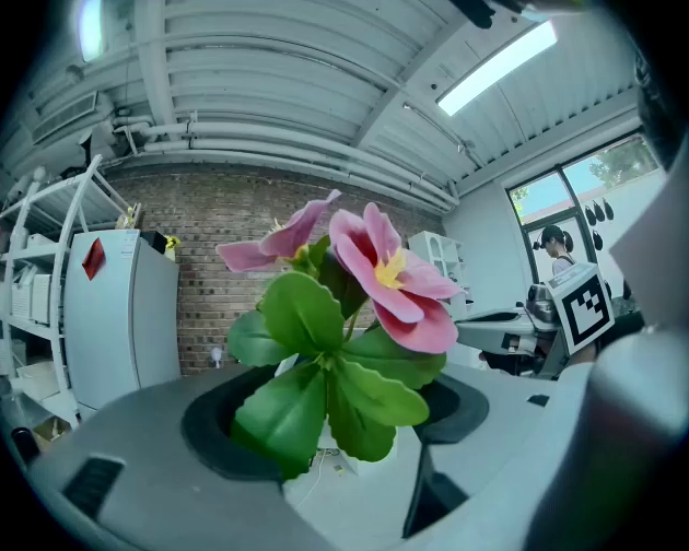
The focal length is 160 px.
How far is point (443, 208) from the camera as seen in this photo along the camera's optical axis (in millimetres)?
2417

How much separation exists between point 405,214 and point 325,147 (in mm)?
1429

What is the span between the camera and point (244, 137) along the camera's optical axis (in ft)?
3.514

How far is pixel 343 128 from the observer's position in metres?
1.437

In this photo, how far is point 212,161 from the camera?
1.167 meters

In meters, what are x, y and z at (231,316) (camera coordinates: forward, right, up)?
(1.063, -0.833, -0.301)

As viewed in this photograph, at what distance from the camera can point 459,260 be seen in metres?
2.139

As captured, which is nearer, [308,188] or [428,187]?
[308,188]

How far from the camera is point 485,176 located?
6.028ft

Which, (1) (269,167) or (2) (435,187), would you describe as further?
(2) (435,187)

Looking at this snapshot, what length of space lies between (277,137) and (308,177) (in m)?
0.568

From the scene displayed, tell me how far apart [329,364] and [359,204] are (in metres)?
1.965

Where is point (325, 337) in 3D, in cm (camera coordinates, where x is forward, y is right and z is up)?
(8.4, -1.0, -3.3)

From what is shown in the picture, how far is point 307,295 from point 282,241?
0.041 m

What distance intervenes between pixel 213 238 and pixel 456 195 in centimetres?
325.3

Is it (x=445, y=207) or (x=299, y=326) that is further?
(x=445, y=207)

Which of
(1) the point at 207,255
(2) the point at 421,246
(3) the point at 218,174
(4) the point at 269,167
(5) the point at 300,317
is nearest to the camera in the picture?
(5) the point at 300,317

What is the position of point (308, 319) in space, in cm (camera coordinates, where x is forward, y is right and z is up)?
(7.9, -1.8, -2.2)

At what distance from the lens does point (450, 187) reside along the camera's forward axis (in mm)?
2305

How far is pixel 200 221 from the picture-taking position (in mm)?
1066

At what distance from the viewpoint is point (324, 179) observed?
1.699 m

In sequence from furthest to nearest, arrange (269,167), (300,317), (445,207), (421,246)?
1. (445,207)
2. (421,246)
3. (269,167)
4. (300,317)

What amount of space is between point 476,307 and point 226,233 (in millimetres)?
3077
